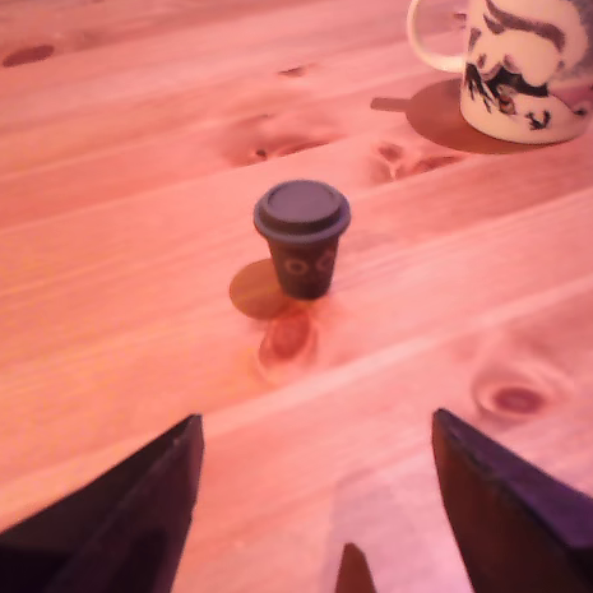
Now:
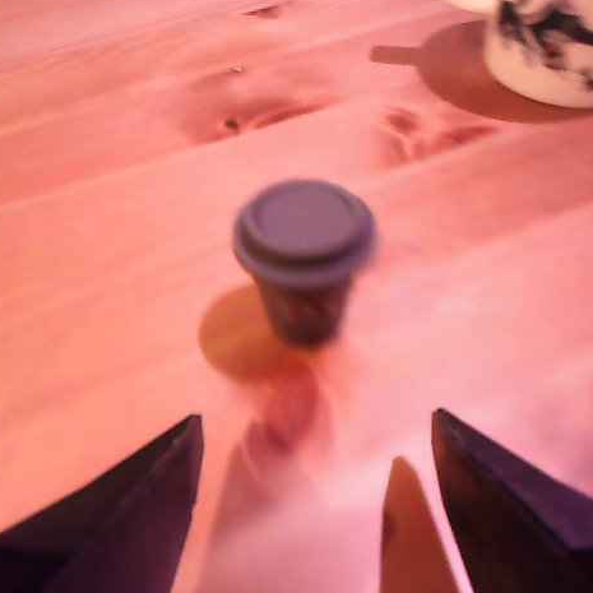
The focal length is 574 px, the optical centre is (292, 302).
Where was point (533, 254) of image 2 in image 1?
[476, 243]
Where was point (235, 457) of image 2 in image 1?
[249, 362]
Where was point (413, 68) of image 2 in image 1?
[403, 114]
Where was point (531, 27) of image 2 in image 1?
[487, 82]
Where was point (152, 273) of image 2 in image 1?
[198, 250]
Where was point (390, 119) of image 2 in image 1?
[381, 150]
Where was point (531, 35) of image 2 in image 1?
[488, 88]
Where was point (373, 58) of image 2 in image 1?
[372, 106]
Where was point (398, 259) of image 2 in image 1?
[376, 244]
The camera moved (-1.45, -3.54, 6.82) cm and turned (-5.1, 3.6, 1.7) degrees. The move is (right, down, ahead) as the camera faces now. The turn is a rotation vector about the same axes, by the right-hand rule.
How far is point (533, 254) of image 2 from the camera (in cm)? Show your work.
In image 1: (476, 243)
Lens distortion: small
With the camera's turn undone = (476, 243) rotated by (5.1, -3.6, -1.7) degrees = (437, 187)
Disparity in x = 437 - 533 = -96 px
Pixels from centre = 437 - 292 = 145 px
Depth = (focal length * move right - pixels from centre * move ahead) / disparity = (574 * (-1.45) - 145 * 6.82) / (-96) = (-832.3 - 988.9) / (-96) = -1821.2 / (-96) = 19.0 cm
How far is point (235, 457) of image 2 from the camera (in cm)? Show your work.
In image 1: (249, 362)
Lens distortion: small
With the camera's turn undone = (249, 362) rotated by (5.1, -3.6, -1.7) degrees = (214, 313)
Disparity in y = 313 - 457 = -144 px
Pixels from centre = 313 - 302 = 11 px
Depth = (focal length * move down - pixels from centre * move ahead) / disparity = (574 * (-3.54) - 11 * 6.82) / (-144) = (-2031.96 - 75.02) / (-144) = -2106.98 / (-144) = 14.6 cm
